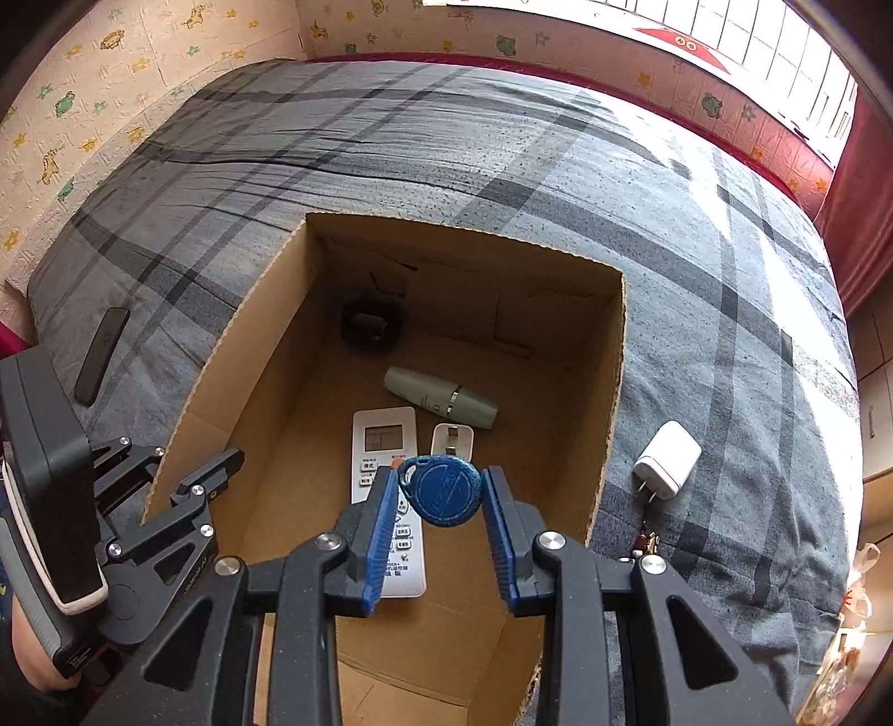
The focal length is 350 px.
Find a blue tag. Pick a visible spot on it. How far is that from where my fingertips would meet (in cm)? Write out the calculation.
Where the fingertips would meet: at (442, 483), depth ≈ 12.9 cm
Blue tag: at (444, 492), depth ≈ 12.0 cm
Ahead = object depth - fingertip depth = 12.0 - 12.9 = -0.9 cm
Right of the fingertips ≈ 0.0 cm
Down from the fingertips ≈ 0.1 cm
Straight-line distance = √(ahead² + right² + down²) = √((-0.9)² + 0.0² + 0.1²) = 0.9 cm
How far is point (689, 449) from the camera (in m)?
0.22
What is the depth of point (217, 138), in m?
0.55
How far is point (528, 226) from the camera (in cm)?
34.1
